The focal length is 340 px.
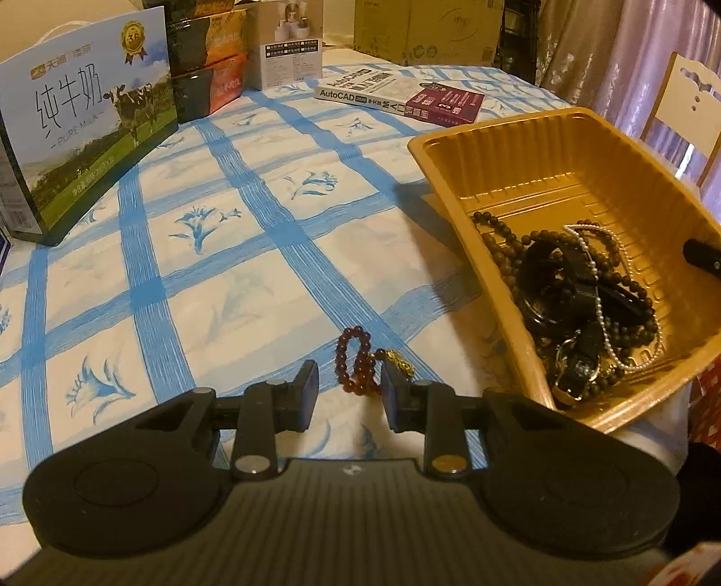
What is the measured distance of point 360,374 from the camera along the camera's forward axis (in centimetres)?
18.5

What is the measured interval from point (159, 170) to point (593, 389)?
18.01 inches

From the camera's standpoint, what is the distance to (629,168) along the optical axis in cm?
21.9

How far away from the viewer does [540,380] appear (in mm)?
131

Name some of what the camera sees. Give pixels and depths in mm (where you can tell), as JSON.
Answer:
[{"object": "dark red bead bracelet", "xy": [354, 361]}, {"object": "yellow plastic tray", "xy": [496, 122], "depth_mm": 269}, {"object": "small white box", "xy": [291, 45], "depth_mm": 496}, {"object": "milk carton", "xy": [90, 126], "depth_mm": 249}, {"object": "AutoCAD book", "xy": [397, 93], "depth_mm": 477}, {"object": "small gold charm", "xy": [400, 361]}]

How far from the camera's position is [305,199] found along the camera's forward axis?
29.3 cm

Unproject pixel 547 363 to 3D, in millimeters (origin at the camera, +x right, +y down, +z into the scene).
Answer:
(125, 50, 185)

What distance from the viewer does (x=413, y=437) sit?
0.161 metres

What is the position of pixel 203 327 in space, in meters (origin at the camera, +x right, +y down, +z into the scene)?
(-0.094, 0.027, 0.199)

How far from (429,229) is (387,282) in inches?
2.87

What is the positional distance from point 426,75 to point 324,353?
717 millimetres

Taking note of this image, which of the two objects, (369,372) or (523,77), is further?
(523,77)

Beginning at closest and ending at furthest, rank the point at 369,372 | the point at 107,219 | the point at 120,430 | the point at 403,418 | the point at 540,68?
1. the point at 120,430
2. the point at 403,418
3. the point at 369,372
4. the point at 107,219
5. the point at 540,68

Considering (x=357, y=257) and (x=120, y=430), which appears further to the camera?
(x=357, y=257)

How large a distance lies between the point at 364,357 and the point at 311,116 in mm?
373

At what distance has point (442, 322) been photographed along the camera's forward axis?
21.0 centimetres

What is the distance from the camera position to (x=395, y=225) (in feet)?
0.900

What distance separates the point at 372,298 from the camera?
0.223 m
